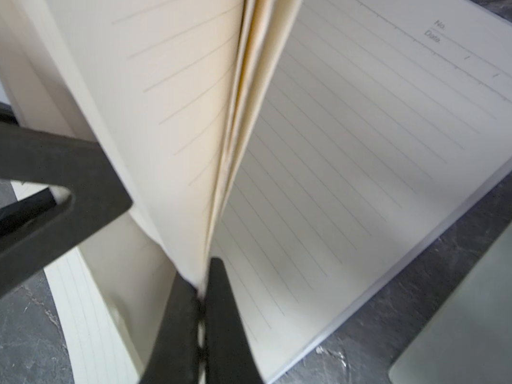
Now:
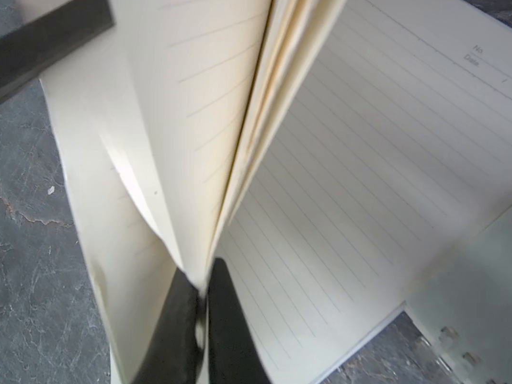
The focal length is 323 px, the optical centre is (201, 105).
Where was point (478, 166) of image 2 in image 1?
[481, 194]
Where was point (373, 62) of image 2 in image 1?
[348, 71]
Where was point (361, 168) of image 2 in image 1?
[344, 201]
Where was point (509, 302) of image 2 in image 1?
out of view
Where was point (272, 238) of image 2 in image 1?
[247, 293]
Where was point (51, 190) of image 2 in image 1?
out of view
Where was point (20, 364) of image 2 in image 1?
out of view
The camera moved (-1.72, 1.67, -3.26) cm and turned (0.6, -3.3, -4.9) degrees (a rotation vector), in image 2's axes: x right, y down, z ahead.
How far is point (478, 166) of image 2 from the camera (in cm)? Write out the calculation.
Same point in image 1: (481, 194)
Lens distortion: small, but non-square pixels can throw off triangulation
Depth ≈ 15.3 cm
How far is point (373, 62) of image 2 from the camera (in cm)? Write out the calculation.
Same point in image 1: (348, 71)
Lens distortion: small
Corrected for the turn = (348, 71) rotated by (-0.6, 3.3, 4.9) degrees = (373, 87)
Shift in y = 87 − 62 = 25 px
Pixels from centre = 87 − 105 = -18 px
Depth = (focal length × move down − pixels from centre × move ahead) / shift = (323 × 1.67 − (-18) × (-3.26)) / 25 = (539.41 − 58.68) / 25 = 480.73 / 25 = 19.2 cm
